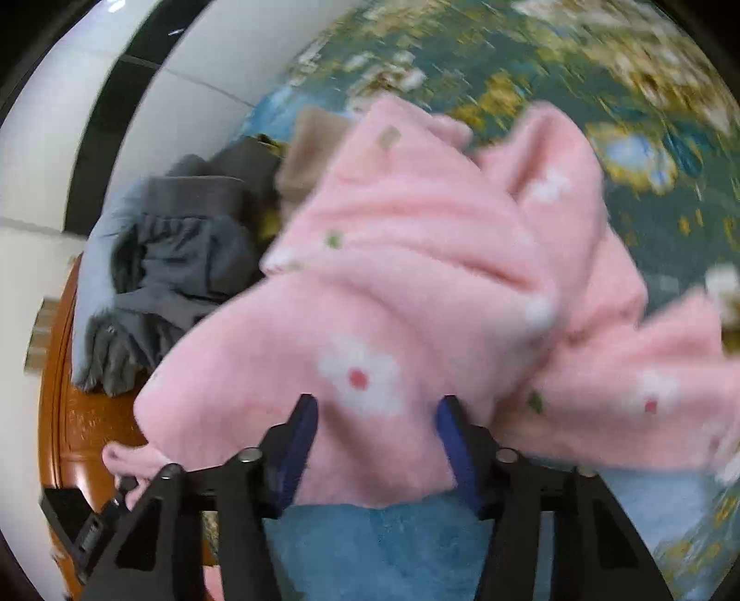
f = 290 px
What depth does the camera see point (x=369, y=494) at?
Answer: 13.1 centimetres
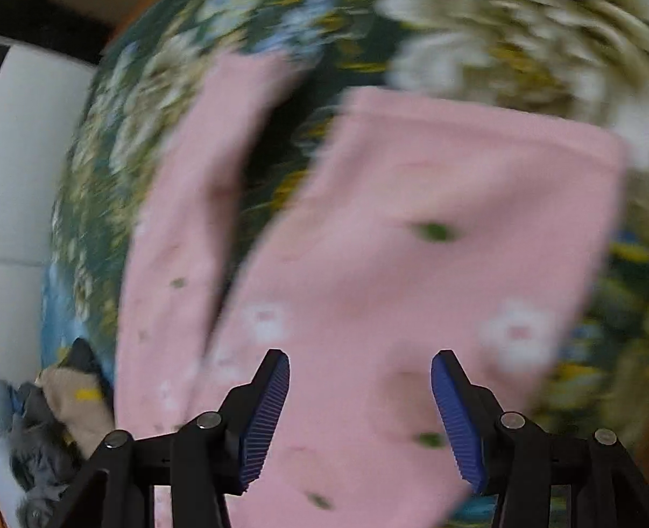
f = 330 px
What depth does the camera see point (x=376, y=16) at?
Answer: 19.4 centimetres
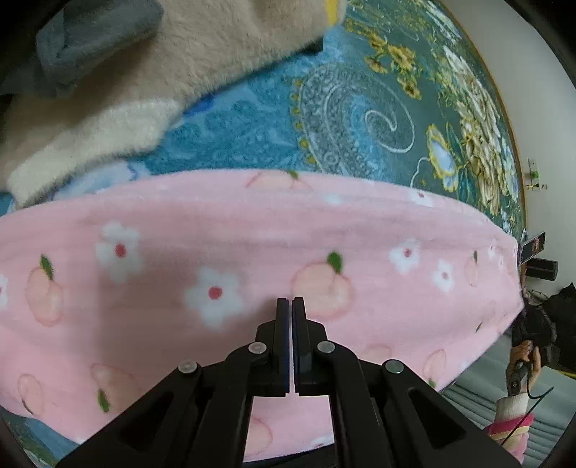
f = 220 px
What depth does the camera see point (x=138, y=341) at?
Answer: 11.1 centimetres
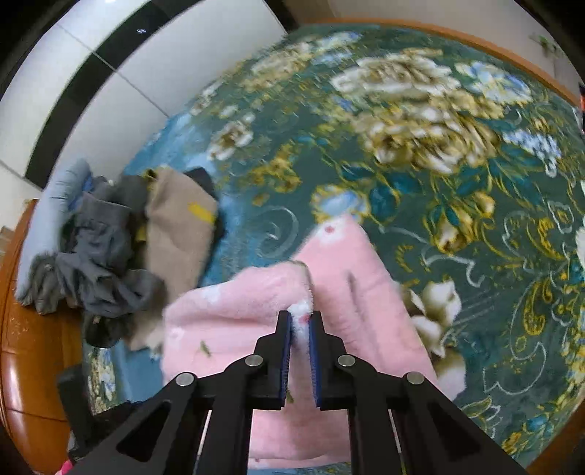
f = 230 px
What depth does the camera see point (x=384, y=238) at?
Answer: 24.3 centimetres
